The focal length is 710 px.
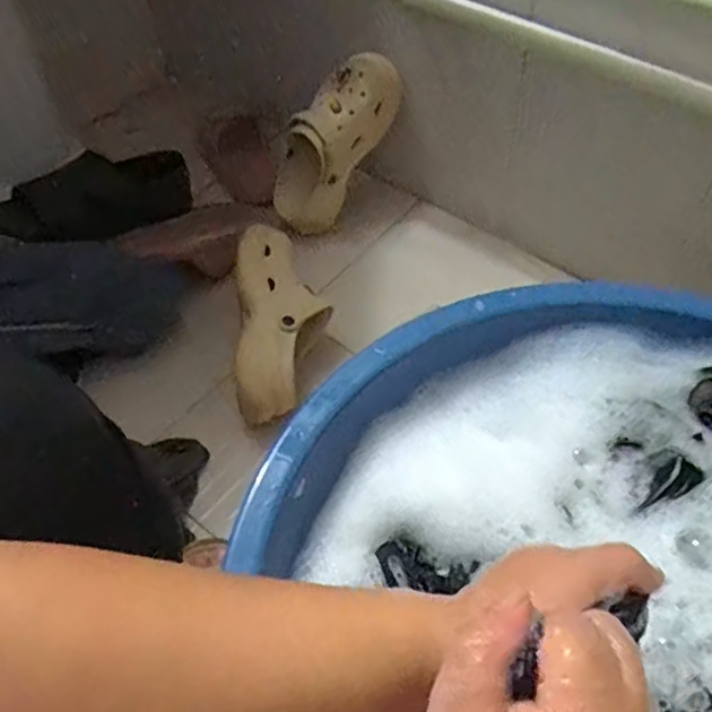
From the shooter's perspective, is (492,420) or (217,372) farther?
(217,372)

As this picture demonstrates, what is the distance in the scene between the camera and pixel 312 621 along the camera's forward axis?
0.272 meters

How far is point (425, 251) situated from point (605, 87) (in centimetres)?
34.9

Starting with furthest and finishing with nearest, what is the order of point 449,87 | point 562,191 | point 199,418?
point 562,191 → point 449,87 → point 199,418

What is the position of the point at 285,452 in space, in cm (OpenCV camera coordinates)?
(-4.3, 5.8, 43.1)

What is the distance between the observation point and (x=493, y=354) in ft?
1.660

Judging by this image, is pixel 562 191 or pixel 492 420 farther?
pixel 562 191

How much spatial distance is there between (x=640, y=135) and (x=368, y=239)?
1.419 feet

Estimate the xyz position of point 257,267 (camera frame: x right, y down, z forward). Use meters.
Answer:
(-0.124, -0.111, 0.895)

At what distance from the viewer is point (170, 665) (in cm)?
24.9

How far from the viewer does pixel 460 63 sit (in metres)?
0.990

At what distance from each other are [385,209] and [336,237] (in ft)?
0.291

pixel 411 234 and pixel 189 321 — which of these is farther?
pixel 411 234

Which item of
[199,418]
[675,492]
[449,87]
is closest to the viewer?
[675,492]

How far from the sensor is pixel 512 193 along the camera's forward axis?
1.123m

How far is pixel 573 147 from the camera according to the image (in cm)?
108.7

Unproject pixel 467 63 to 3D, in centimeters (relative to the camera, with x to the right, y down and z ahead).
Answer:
(15.5, -40.6, 99.2)

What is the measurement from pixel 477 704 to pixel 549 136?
98.9cm

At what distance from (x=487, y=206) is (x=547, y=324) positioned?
0.651 metres

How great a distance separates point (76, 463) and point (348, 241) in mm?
525

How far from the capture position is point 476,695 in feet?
0.758

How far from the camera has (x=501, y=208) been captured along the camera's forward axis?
1133mm

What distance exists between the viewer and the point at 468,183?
1.105 metres
